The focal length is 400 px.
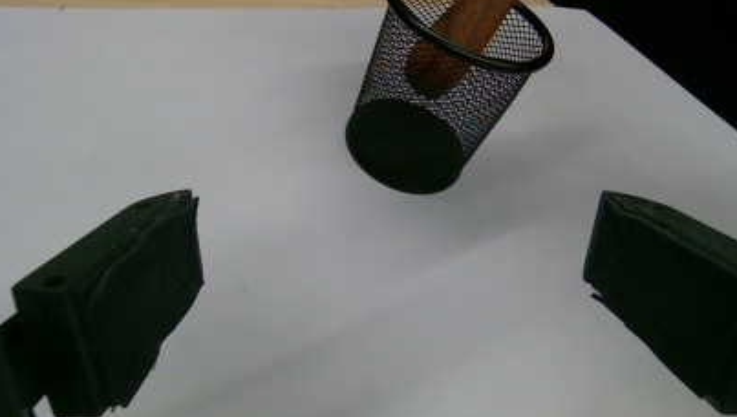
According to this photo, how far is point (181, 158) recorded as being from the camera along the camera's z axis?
0.710 ft

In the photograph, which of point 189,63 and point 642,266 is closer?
point 642,266

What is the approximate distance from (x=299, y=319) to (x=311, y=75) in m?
0.183

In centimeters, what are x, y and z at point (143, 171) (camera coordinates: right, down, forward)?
(-11.7, -1.9, 20.5)

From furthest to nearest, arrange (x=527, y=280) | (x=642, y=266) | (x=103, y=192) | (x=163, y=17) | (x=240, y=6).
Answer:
(x=240, y=6), (x=163, y=17), (x=527, y=280), (x=103, y=192), (x=642, y=266)

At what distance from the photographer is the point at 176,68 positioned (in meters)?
0.256

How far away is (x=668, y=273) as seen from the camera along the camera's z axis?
2.67 inches

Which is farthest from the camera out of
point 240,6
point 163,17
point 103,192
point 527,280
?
point 240,6

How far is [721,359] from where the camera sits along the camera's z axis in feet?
0.201

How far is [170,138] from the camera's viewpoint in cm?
22.2

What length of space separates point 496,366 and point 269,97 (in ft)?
0.694

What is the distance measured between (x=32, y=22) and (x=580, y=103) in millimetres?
436

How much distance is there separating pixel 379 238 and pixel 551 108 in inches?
9.28

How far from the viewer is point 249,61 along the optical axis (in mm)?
280

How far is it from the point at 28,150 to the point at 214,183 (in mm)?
88

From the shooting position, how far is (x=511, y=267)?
23.7cm

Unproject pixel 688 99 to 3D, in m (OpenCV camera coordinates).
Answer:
(0.376, -0.128, 0.462)

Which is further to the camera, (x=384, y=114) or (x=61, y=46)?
(x=61, y=46)

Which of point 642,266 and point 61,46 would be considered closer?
point 642,266

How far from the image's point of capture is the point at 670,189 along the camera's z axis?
339 mm

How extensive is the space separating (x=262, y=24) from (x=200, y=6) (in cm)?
6.7

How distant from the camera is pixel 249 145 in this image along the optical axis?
9.29 inches

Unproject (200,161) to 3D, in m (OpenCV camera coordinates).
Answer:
(-0.093, -0.026, 0.219)
